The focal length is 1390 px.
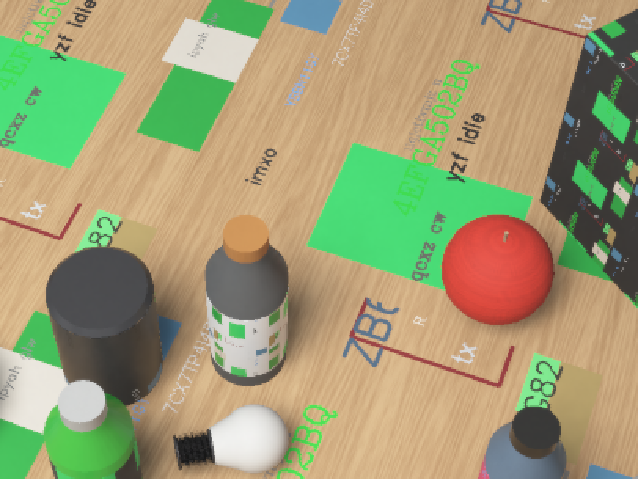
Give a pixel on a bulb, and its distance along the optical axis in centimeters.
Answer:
(238, 442), 95.3 centimeters

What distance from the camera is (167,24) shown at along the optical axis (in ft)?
4.022

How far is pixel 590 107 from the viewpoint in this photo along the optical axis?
1.004m

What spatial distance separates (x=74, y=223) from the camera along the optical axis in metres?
1.102

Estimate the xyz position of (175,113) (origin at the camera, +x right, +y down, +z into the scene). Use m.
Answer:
(-0.121, -0.106, 1.169)

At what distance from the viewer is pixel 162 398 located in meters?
1.017

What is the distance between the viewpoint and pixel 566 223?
1.107 metres

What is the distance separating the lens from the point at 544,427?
2.850 ft

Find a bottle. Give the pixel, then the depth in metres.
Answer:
(93,456), 0.878 metres

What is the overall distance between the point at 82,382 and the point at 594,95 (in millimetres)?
410

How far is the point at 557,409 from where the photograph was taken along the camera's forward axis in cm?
102.3

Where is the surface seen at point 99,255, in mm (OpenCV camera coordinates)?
(-151, 11, 954)

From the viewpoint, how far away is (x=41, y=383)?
1020 millimetres
